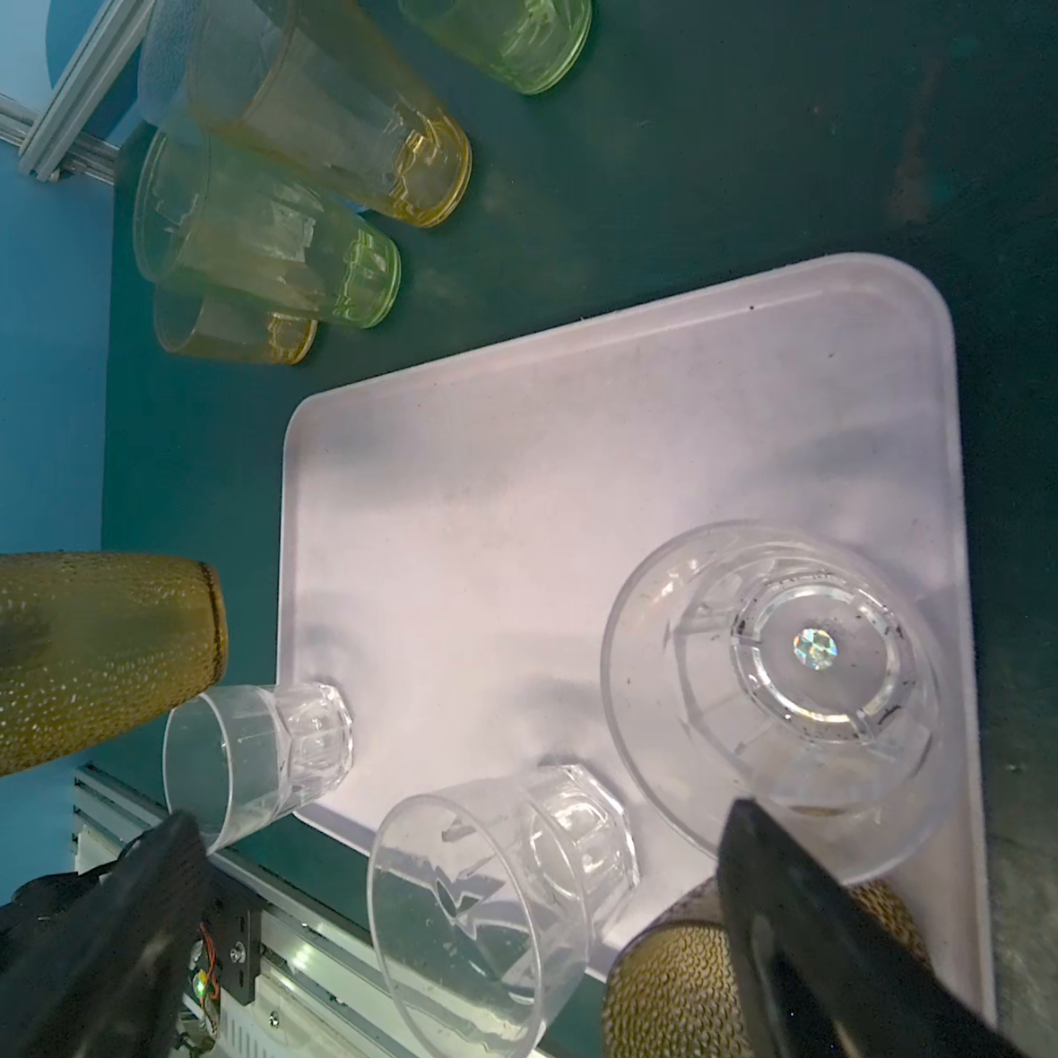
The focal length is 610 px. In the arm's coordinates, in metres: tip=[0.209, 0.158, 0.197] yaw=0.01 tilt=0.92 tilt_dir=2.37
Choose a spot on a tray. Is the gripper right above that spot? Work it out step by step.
Tray: pixel (487, 480)
Where the gripper would land: (771, 685)
Offset right in the picture ≈ -0.134 m
Offset up in the picture ≈ 0.088 m
Picture right, in the arm's axes = (cos(yaw), sin(yaw)) = (cos(0.01), sin(0.01)) = (1.000, 0.010)
Picture up, in the arm's axes = (-sin(yaw), cos(yaw)) = (-0.010, 1.000)
Move = offset right × picture right + offset up × picture up = -0.134 × (1.000, 0.010) + 0.088 × (-0.010, 1.000) = (-0.135, 0.087) m
Target = tip + move = (0.209, 0.158) + (-0.135, 0.087) = (0.074, 0.245) m
Length of the move = √((-0.135)² + 0.087²) = 0.161 m
Lined up (within 0.02 m)? 0.161 ≥ 0.02, so no
